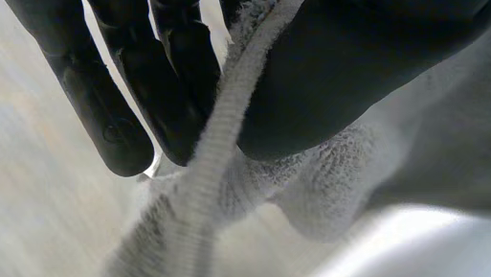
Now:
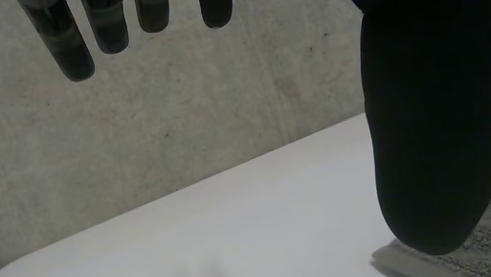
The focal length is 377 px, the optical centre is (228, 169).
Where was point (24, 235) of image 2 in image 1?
out of view
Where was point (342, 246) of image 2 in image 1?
out of view
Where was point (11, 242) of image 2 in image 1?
out of view
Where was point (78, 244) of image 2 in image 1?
out of view
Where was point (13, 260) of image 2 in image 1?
out of view
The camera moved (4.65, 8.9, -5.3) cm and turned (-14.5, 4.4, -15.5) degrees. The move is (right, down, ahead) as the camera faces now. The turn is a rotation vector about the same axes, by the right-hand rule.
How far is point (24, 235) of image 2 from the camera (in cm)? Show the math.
Match in image 1: out of view, so can't triangulate
Depth by eye ≈ 63.7 cm
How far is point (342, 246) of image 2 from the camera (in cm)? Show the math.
Match in image 1: out of view, so can't triangulate
Depth by eye ≈ 35.3 cm
